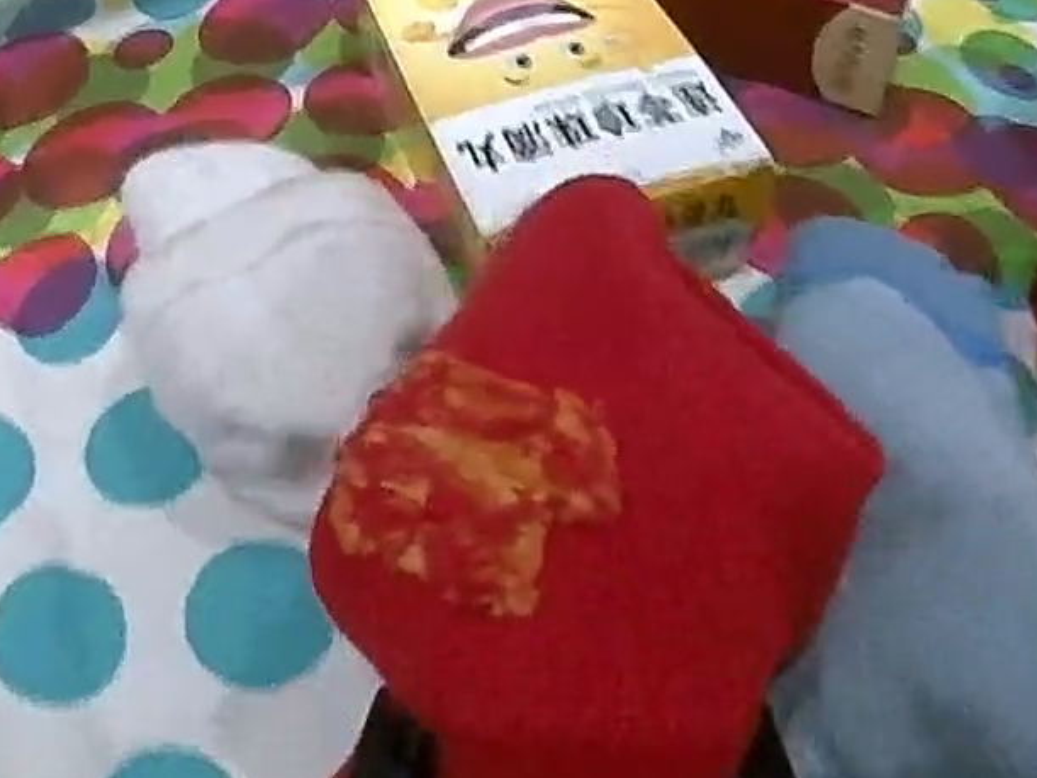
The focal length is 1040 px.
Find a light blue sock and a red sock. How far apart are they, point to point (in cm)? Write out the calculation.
Light blue sock: at (966, 693), depth ≈ 11.2 cm
Red sock: at (579, 534), depth ≈ 9.8 cm
Offset across the image ≈ 4.9 cm
Depth offset = 11.2 − 9.8 = 1.4 cm
Total distance = √(offset across the image² + depth offset²) = √(4.9² + 1.4²) = 5.1 cm
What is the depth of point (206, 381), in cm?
14.2
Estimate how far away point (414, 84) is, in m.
0.171
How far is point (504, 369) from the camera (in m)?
0.102
